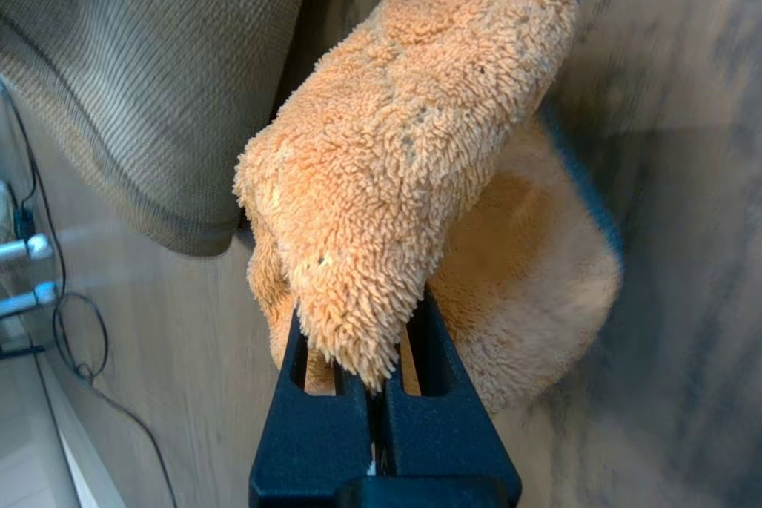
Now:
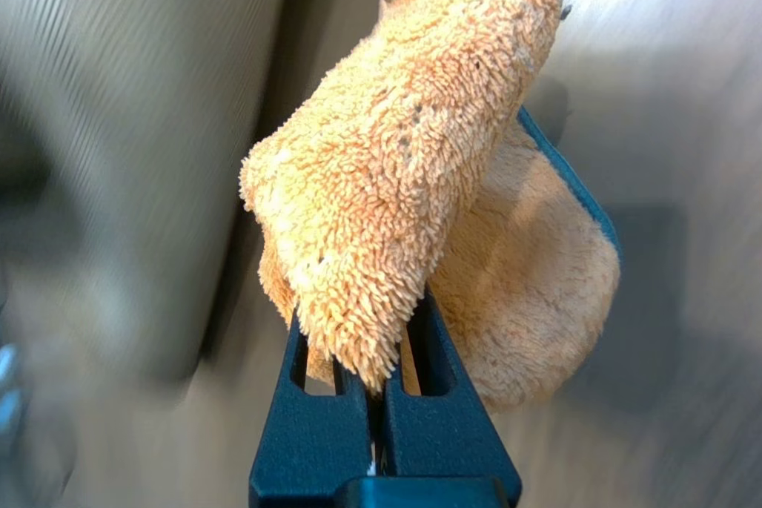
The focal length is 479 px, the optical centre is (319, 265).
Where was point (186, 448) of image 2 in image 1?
[226, 340]
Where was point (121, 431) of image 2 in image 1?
[154, 321]
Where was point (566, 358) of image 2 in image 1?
moved
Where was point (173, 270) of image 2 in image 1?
[222, 73]
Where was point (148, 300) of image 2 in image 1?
[186, 122]
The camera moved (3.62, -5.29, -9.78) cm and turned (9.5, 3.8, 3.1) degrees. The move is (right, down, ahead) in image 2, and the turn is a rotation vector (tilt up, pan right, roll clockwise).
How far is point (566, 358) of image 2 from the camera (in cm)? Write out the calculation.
Match in image 1: it moved, so can't triangulate
Estimated depth: about 13.1 cm
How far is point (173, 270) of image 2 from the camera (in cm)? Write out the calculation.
Match in image 1: (222, 73)
Lens distortion: small
Without the rotation = (222, 73) rotated by (-9.5, -3.8, -3.1) degrees = (186, 164)
Disparity in y = 164 - 270 = -106 px
Pixels from centre = 164 - 265 = -101 px
Depth = (focal length * move down - pixels from centre * move ahead) / disparity = (479 * (-5.29) - (-101) * (-9.78)) / (-106) = (-2533.91 - 987.78) / (-106) = -3521.69 / (-106) = 33.2 cm
